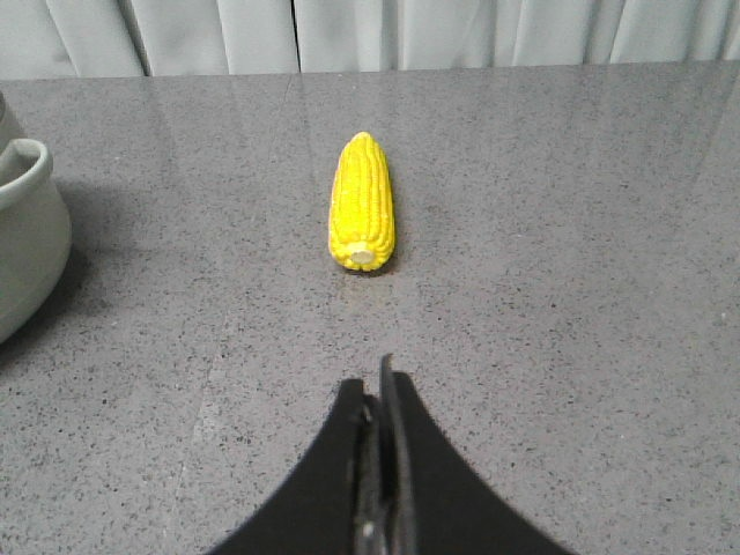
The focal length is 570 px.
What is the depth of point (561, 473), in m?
0.318
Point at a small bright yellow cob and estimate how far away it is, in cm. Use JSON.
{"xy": [361, 213], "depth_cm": 43.3}
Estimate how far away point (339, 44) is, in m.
0.703
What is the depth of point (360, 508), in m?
0.073
